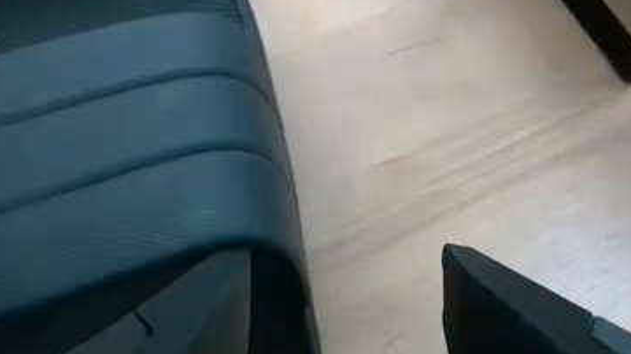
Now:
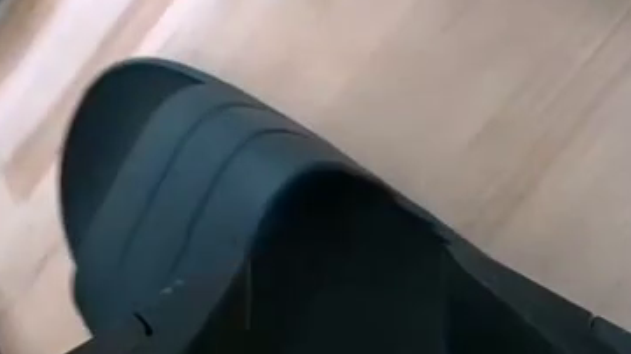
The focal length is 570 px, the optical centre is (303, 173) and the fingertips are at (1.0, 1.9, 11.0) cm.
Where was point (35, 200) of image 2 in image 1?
out of view
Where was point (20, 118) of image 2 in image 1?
out of view
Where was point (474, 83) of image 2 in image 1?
[407, 112]
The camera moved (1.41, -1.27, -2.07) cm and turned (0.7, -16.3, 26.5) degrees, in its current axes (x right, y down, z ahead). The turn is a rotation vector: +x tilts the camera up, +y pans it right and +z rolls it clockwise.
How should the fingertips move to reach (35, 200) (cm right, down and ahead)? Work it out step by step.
Match in image 1: out of view, so can't triangulate
Depth by eye: about 27.0 cm
Right of the camera = (x - centre x) * depth / focal length = (35 - 303) * 27.0 / 570 = -12.7 cm
Down from the camera = (y - centre y) * depth / focal length = (200 - 173) * 27.0 / 570 = 1.3 cm
From the fingertips = (right, down, depth) - fingertips = (-12.7, 1.3, 27.0) - (1.0, 1.9, 11.0) = (-13.7, -0.6, 16.0) cm
Between the fingers? no
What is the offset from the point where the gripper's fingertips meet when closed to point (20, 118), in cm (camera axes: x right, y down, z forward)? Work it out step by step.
Match in image 1: out of view, so can't triangulate
Depth by eye: about 28.2 cm
Right of the camera = (x - centre x) * depth / focal length = (20 - 303) * 28.2 / 570 = -14.0 cm
Down from the camera = (y - centre y) * depth / focal length = (118 - 173) * 28.2 / 570 = -2.7 cm
From the fingertips = (right, down, depth) - fingertips = (-14.0, -2.7, 28.2) - (1.0, 1.9, 11.0) = (-15.0, -4.6, 17.2) cm
Between the fingers? no
